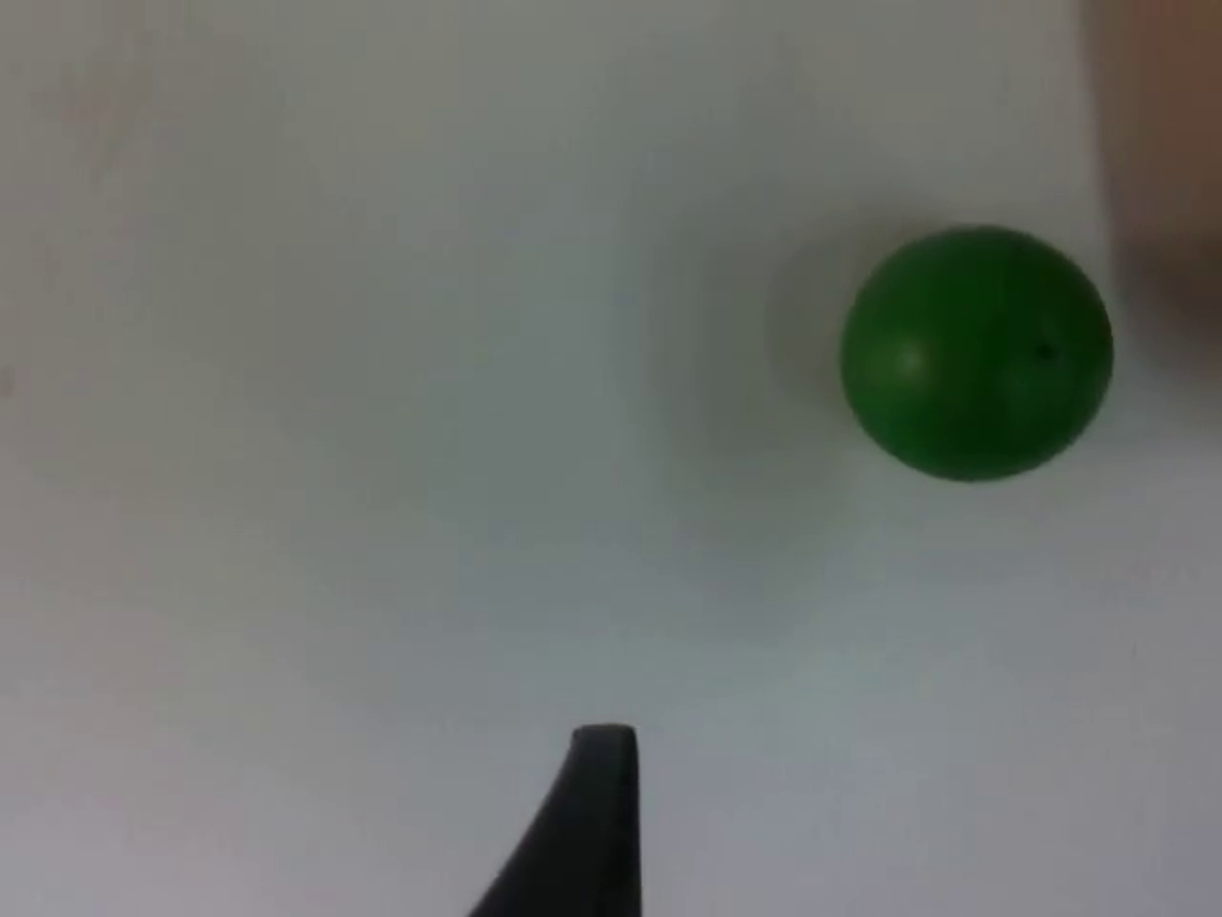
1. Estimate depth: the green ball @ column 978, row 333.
It's 18.4 centimeters away.
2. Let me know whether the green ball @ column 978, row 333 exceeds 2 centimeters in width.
Yes.
